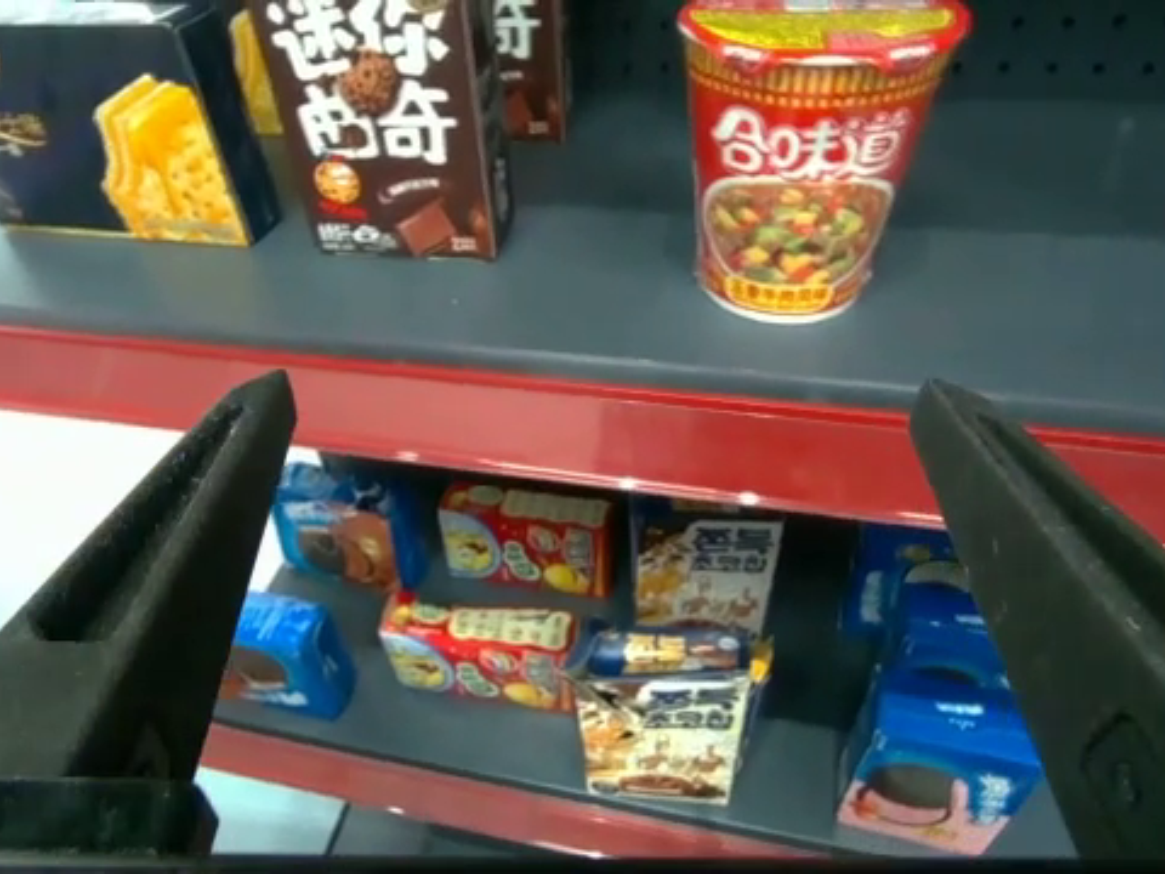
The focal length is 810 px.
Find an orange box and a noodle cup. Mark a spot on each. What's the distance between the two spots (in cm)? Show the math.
Orange box: at (527, 537), depth ≈ 69.3 cm
Noodle cup: at (814, 71), depth ≈ 25.1 cm
Gap in the image plane ≈ 22.0 cm
Depth gap = 69.3 − 25.1 = 44.2 cm
Distance = √(gap in the image plane² + depth gap²) = √(22.0² + 44.2²) = 49.4 cm
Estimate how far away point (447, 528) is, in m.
0.71
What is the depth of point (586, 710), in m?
0.52
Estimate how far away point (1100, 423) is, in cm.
28.3
